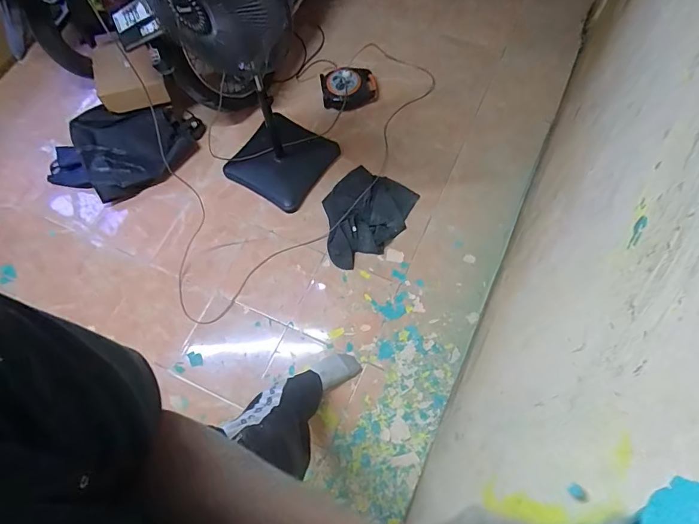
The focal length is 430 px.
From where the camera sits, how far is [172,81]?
5.315 ft

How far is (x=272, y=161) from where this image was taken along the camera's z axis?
5.537ft

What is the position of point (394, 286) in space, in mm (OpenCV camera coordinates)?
(161, 90, 1546)

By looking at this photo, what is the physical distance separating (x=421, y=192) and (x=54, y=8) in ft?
4.861

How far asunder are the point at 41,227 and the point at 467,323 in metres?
1.667

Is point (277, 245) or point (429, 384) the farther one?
point (277, 245)

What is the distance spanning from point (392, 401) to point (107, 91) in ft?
5.120

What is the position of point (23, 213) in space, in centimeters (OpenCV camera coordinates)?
(-129.3, -19.3, 169.4)

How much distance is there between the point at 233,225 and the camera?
1.630 m

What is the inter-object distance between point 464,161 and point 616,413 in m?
1.421

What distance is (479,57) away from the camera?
74.77 inches

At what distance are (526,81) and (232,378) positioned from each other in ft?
5.617

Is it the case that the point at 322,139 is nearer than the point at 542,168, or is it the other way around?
the point at 542,168

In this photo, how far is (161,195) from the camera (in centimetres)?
166.8

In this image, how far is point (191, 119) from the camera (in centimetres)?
175.1

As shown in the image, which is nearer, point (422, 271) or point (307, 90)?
point (422, 271)

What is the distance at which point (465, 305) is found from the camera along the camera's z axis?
4.876ft

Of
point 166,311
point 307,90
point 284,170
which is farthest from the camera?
point 307,90

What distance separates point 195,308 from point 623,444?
1.399 metres

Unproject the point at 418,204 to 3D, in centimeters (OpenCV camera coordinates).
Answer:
(26.9, -22.5, 166.5)

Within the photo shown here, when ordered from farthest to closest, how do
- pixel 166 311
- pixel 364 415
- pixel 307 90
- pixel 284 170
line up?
pixel 307 90
pixel 284 170
pixel 166 311
pixel 364 415

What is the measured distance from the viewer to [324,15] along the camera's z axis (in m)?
2.031

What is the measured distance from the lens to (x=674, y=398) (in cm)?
34.3
